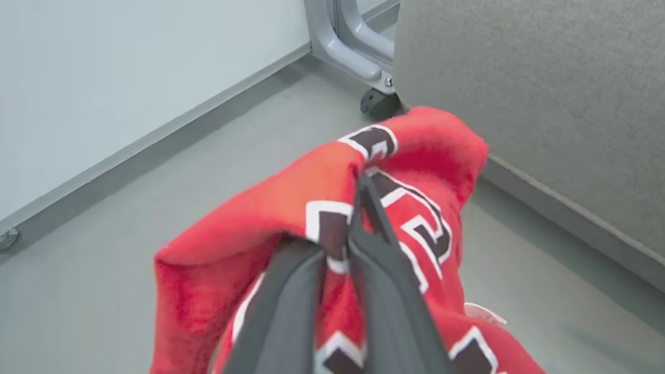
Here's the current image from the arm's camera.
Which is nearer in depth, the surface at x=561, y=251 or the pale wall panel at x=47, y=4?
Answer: the pale wall panel at x=47, y=4
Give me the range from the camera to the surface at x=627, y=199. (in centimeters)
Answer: 35.9 centimeters
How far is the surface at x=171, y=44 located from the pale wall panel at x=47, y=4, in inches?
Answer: 6.0 inches
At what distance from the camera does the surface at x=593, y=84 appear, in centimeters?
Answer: 32.6 centimeters
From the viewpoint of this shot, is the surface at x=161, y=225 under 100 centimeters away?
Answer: yes
